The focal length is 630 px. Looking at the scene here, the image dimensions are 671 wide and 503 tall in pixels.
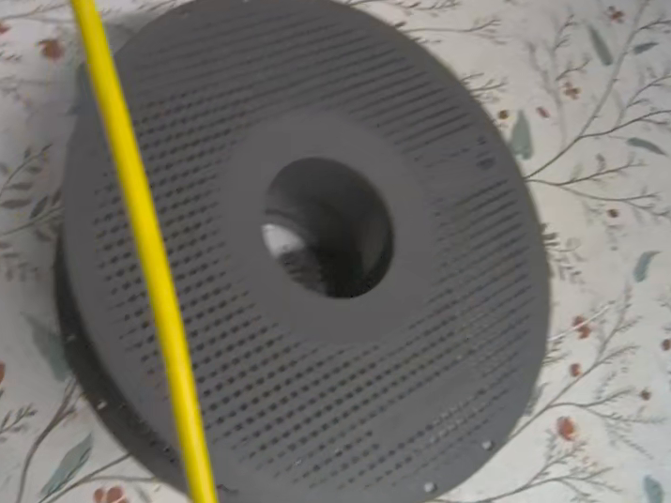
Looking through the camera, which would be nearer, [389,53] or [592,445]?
[389,53]

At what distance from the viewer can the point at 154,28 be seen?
0.24m

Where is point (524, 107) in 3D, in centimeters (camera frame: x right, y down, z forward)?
(11.0, -8.0, 42.0)

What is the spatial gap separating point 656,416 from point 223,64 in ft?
0.97

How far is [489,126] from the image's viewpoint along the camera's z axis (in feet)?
0.99

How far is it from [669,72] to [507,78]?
0.14 m

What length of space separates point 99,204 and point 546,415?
0.25 m

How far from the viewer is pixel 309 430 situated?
8.32 inches

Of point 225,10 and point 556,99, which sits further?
point 556,99

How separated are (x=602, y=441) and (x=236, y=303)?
0.23 metres

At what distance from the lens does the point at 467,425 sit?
240 millimetres

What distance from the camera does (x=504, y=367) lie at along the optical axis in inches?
10.14

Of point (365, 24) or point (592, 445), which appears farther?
point (592, 445)

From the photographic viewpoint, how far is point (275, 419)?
0.680 feet

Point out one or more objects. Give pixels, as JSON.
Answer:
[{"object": "yellow cable", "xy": [114, 100]}]

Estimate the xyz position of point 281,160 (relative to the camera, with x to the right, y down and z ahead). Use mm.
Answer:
(-23, -32, 245)

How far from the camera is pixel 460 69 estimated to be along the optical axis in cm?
40.9

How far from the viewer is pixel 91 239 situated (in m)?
0.20
